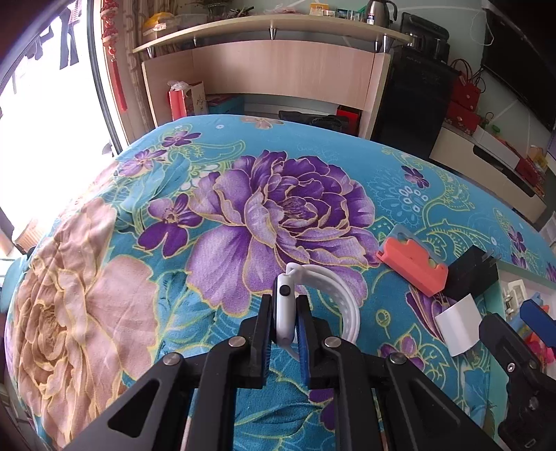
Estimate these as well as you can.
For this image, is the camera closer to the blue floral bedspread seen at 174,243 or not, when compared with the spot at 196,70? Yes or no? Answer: Yes
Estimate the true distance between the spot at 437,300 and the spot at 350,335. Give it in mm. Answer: Roughly 111mm
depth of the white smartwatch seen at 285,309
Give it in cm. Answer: Roughly 9.8cm
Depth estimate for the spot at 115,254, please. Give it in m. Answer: Roughly 0.159m
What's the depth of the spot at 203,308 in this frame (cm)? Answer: Roughly 14.1cm
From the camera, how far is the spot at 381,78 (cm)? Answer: Roughly 56.4cm
